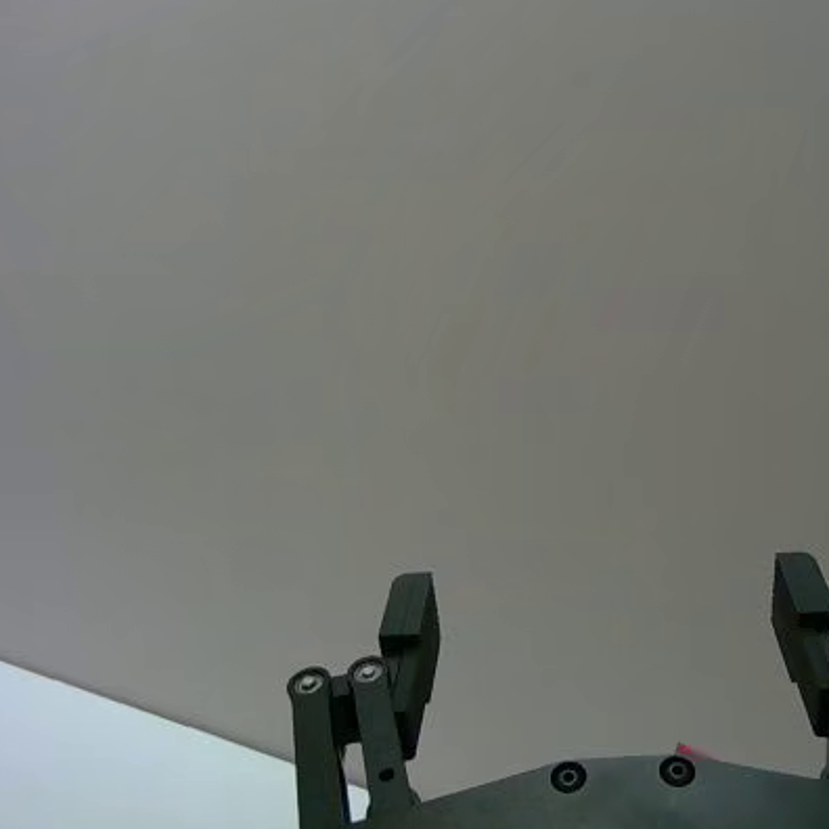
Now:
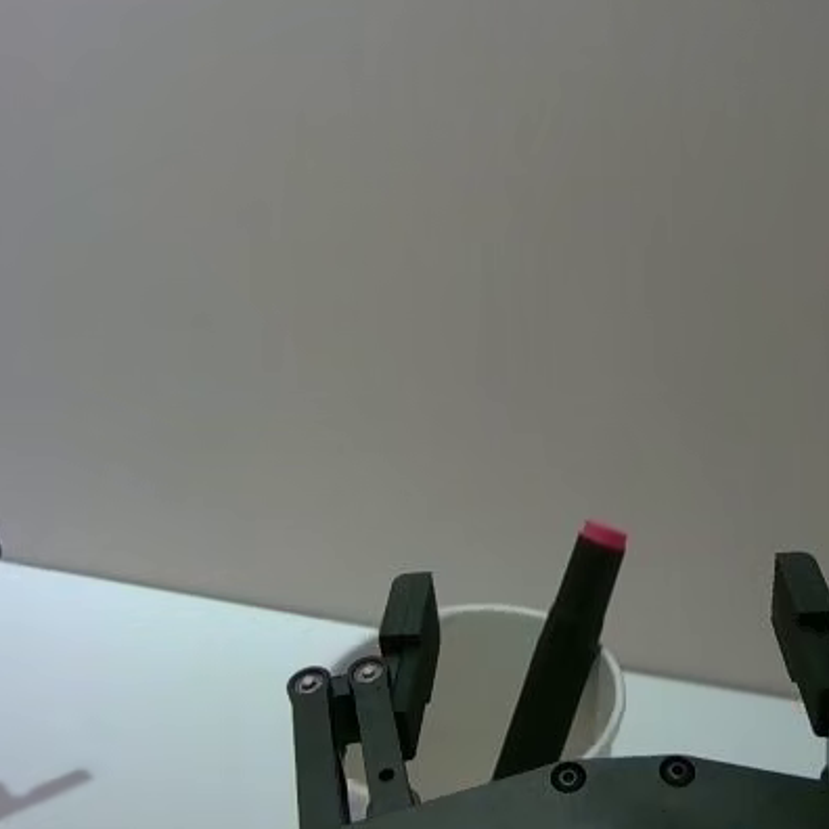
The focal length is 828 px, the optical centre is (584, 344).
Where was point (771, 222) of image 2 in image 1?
out of view
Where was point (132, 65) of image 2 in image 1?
[239, 163]
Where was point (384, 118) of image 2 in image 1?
[486, 231]
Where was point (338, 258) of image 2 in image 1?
[420, 377]
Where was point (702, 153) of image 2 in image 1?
out of view
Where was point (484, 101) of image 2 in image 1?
[596, 220]
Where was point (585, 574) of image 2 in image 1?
hidden
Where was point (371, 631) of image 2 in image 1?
hidden
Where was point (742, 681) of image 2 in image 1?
out of view
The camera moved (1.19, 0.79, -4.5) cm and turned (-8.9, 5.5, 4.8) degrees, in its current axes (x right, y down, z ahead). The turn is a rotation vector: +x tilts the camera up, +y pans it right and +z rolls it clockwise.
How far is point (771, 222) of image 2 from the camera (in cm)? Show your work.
Match in image 1: out of view, so can't triangulate
Depth ≈ 35.5 cm
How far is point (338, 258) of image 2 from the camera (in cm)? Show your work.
Match in image 1: (420, 377)
Lens distortion: small
With the camera's turn undone = (420, 377) rotated by (8.9, -5.5, -4.8) degrees = (332, 265)
Parallax in y = 265 - 258 = 7 px, too small to triangulate
Depth ≈ 41.4 cm
